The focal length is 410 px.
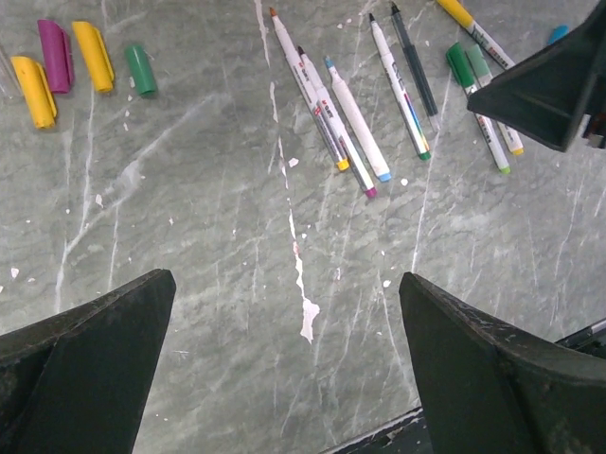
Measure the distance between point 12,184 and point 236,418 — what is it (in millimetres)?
231

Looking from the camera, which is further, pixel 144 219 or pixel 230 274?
pixel 230 274

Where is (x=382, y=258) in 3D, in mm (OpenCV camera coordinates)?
(72, 29, 373)

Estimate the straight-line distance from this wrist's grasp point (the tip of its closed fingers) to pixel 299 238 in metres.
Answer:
0.187

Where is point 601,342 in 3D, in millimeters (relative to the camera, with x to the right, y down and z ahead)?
(377, 146, 509)

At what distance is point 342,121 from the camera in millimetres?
346

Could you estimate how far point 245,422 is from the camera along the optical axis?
0.327 metres

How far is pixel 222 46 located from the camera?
0.985 feet

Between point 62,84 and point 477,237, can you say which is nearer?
point 62,84

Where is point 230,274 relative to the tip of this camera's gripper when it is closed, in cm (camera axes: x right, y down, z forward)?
(-4.9, 1.8, 16.5)

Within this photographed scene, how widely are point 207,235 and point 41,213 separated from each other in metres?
0.108

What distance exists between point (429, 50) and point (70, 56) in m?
0.298

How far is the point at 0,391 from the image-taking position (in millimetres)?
64

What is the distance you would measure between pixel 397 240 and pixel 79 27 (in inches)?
11.53

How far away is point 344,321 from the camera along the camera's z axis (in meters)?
0.360

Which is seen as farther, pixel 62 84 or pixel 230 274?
pixel 230 274

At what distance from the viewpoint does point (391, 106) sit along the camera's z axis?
1.203 ft

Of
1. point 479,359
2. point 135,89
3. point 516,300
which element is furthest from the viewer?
point 516,300

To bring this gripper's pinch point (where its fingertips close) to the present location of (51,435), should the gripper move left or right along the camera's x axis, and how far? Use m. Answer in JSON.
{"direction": "left", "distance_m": 0.042}

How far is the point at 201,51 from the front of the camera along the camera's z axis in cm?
29.4

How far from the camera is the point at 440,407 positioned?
0.342 feet

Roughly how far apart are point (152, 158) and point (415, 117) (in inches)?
8.89

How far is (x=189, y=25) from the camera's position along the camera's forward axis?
28.9 cm

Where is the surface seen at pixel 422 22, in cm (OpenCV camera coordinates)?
(11.0, -18.9, 37.5)

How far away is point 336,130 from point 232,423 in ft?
0.821

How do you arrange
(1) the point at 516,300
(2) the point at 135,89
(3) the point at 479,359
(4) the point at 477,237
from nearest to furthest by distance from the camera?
1. (3) the point at 479,359
2. (2) the point at 135,89
3. (4) the point at 477,237
4. (1) the point at 516,300

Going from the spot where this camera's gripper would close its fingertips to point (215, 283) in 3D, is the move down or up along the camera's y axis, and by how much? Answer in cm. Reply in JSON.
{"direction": "down", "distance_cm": 2.4}
